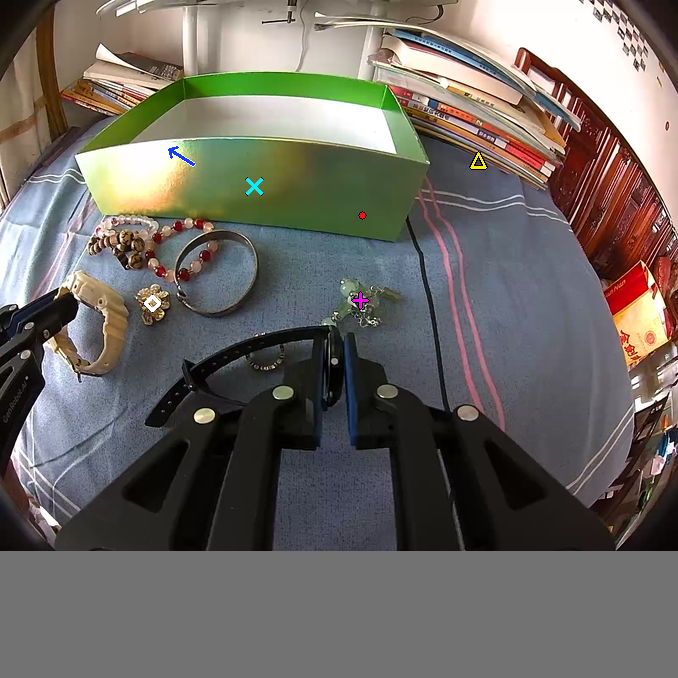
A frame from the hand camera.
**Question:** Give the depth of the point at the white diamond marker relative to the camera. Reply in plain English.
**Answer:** Somewhere near 0.126 m.

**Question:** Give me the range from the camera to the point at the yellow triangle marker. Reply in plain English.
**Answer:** Maybe 0.304 m.

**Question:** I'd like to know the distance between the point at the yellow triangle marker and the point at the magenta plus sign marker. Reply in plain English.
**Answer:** They're about 0.300 m apart.

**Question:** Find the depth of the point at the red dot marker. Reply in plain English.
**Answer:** Estimated at 0.175 m.

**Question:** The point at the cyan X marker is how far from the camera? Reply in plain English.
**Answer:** Depth: 0.156 m.

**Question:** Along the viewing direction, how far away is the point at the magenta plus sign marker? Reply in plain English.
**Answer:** It's roughly 0.150 m from the lens.

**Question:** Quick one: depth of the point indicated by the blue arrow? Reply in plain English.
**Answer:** That's 0.127 m.

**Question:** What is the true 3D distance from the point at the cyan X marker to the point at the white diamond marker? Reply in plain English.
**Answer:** It's about 0.098 m.

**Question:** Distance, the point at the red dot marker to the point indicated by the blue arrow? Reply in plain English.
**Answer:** It comes to 0.138 m.

